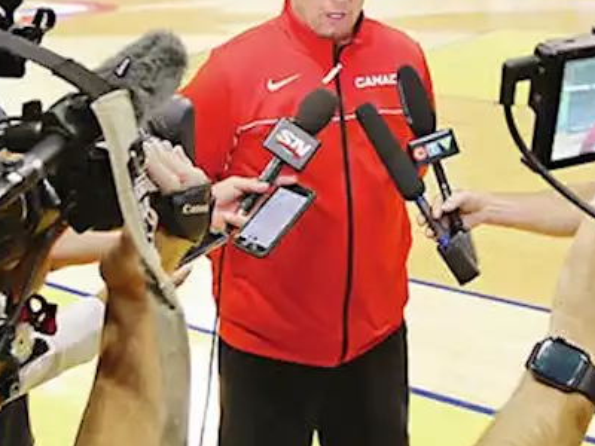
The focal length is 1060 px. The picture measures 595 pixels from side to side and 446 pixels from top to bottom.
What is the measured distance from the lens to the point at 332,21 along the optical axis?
231 cm

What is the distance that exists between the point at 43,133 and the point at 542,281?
11.5 feet

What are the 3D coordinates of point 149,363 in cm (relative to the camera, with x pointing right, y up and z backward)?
(-16, -16, -120)

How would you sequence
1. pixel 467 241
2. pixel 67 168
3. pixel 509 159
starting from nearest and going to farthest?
pixel 67 168, pixel 467 241, pixel 509 159

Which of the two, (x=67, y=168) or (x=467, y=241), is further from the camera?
(x=467, y=241)

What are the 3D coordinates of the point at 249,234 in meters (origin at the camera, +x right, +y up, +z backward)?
(-0.09, -0.02, -1.97)

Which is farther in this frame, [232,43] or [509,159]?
[509,159]

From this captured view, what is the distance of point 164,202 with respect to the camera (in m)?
1.41

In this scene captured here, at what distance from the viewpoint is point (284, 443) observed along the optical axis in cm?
232

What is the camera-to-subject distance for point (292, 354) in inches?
89.0

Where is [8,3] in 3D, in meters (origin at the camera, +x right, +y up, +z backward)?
(-0.40, 0.30, -1.53)

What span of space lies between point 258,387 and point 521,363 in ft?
5.52

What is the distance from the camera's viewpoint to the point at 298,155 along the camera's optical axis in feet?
6.62

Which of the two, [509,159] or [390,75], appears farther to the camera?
[509,159]

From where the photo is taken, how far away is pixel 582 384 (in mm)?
1054

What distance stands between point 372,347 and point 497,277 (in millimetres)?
2221

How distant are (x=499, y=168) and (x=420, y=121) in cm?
373

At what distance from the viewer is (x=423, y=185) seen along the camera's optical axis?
214 centimetres

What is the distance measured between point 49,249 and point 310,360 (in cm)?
113

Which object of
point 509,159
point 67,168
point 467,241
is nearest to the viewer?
point 67,168

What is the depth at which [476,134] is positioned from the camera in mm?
6558

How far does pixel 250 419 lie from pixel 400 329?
40 cm

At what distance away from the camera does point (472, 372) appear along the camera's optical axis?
3.70 metres
